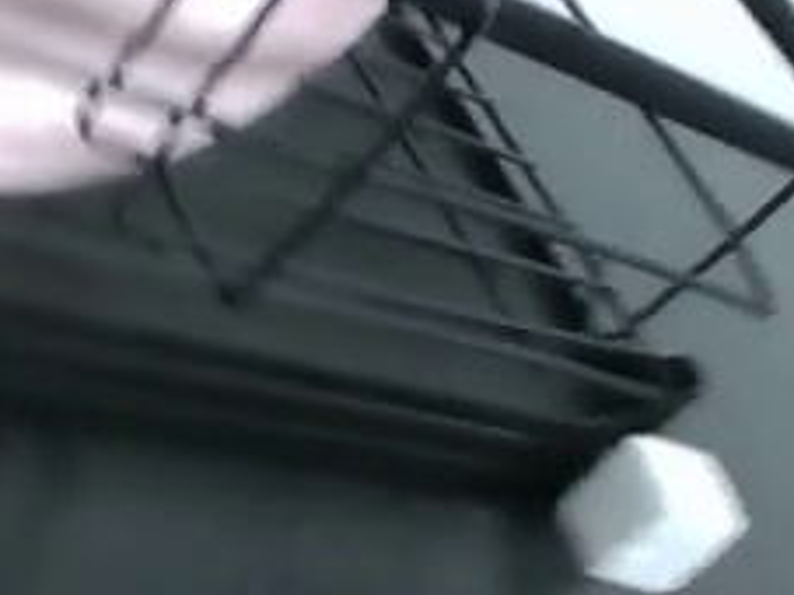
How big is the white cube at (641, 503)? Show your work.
Actual span ≈ 4.5 cm
Edge pixels: (598, 461), (705, 567)
Span in pixels = √((705 − 598)² + (567 − 461)²) = 151 px
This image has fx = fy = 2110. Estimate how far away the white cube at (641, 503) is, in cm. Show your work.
Distance = focal length × actual span ÷ span in pixels = 2110 × 4.5 ÷ 151 = 62.9 cm
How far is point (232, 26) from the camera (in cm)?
51.7
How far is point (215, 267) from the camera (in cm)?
55.4
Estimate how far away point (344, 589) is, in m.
0.51
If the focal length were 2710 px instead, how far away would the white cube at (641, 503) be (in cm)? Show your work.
Distance = focal length × actual span ÷ span in pixels = 2710 × 4.5 ÷ 151 = 80.8 cm
